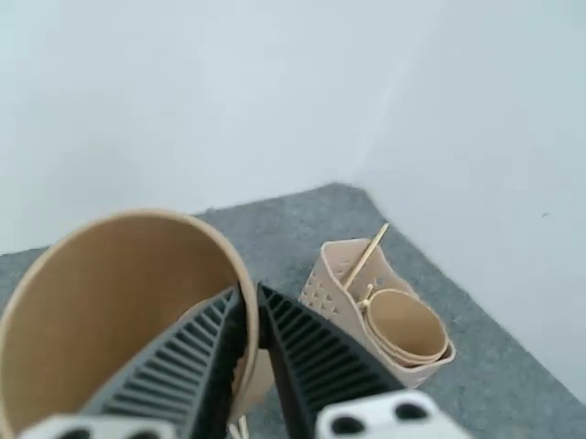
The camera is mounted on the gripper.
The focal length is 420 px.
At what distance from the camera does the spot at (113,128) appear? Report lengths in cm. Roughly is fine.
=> 49 cm
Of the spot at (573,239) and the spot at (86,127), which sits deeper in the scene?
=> the spot at (573,239)
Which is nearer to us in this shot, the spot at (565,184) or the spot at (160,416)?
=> the spot at (160,416)
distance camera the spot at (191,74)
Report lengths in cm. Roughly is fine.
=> 51 cm
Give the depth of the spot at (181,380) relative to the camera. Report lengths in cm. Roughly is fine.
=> 9 cm
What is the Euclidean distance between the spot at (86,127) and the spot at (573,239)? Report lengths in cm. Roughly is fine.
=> 67 cm
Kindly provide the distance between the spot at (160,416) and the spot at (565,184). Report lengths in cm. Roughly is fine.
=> 68 cm
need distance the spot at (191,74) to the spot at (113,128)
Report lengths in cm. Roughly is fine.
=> 11 cm
